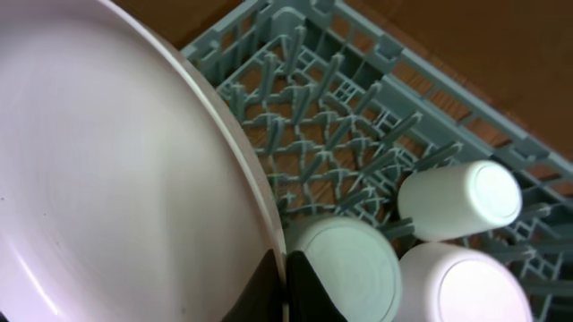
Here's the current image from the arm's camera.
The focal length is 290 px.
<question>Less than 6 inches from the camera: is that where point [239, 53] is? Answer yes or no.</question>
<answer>No.</answer>
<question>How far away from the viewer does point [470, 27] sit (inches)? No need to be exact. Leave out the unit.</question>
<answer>16</answer>
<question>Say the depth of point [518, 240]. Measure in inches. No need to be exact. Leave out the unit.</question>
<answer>14</answer>
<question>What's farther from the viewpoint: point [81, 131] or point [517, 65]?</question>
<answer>point [517, 65]</answer>
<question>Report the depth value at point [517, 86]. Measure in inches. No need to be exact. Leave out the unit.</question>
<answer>16</answer>
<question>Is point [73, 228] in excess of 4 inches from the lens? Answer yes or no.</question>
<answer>Yes.</answer>
